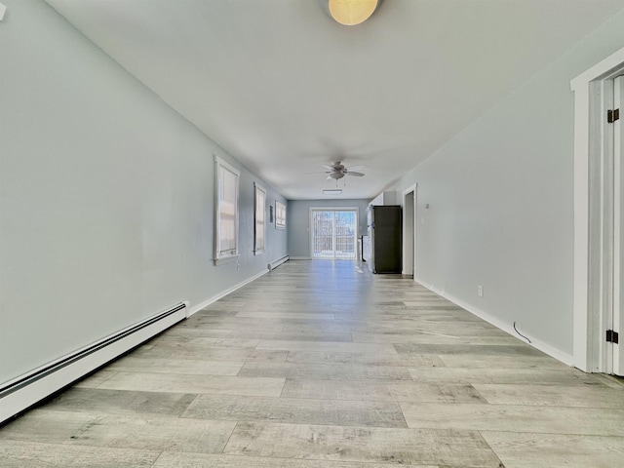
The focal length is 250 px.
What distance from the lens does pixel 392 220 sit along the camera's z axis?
6.26m

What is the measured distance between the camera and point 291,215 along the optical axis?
9852 mm

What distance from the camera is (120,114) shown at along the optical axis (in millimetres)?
1990

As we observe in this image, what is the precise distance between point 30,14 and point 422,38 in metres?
2.32

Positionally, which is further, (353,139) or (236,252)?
(236,252)

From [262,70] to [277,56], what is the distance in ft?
0.71

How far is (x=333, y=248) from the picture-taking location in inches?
395

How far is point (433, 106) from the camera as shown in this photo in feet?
8.60

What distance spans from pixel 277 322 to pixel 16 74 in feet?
8.41

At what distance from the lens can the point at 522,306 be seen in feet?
7.34

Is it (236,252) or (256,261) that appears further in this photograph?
(256,261)

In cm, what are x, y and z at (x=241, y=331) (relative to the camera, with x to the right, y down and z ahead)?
(-69, 95, 246)

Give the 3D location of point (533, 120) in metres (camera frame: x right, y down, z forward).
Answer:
(1.86, -0.95, 2.11)

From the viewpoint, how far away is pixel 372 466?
40.4 inches

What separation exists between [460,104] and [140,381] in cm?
362

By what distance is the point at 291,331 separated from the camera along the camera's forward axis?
8.06ft

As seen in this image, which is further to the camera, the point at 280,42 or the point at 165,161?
the point at 165,161

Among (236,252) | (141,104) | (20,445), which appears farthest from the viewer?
(236,252)

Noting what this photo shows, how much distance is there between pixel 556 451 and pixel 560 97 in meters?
2.25

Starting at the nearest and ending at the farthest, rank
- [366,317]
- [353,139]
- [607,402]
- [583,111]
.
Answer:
[607,402] < [583,111] < [366,317] < [353,139]

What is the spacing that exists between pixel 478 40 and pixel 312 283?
13.8ft

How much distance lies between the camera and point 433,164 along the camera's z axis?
421 cm

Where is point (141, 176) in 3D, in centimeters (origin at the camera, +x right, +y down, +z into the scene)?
(-151, -51, 222)
